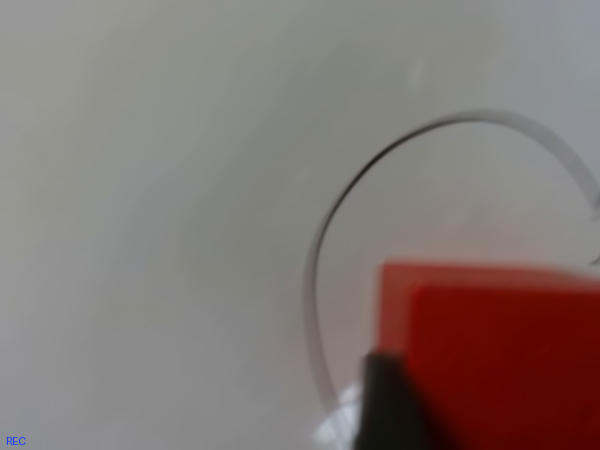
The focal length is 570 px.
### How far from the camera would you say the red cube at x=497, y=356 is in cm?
The camera is 10.6 centimeters from the red cube at x=497, y=356.

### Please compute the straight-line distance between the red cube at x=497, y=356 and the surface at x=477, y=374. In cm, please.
Looks like 0.5 centimeters.

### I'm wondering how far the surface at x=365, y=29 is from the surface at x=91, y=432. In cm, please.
My estimate is 13.5 centimeters.

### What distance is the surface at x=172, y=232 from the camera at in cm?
15.8 centimeters from the camera.

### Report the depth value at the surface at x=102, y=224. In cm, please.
Close to 15.9 centimeters.

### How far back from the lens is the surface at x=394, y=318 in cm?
Around 12.3 centimeters.

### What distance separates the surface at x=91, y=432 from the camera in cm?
I'd say 16.4 centimeters.

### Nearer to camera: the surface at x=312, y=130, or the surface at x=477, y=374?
The surface at x=477, y=374 sits closer.

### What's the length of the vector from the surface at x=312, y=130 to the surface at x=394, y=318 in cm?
Around 5.9 centimeters, point to point.

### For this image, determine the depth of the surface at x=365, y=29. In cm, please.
Estimated at 15.3 centimeters.

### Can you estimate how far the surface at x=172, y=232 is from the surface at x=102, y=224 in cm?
Roughly 2.0 centimeters in a straight line.

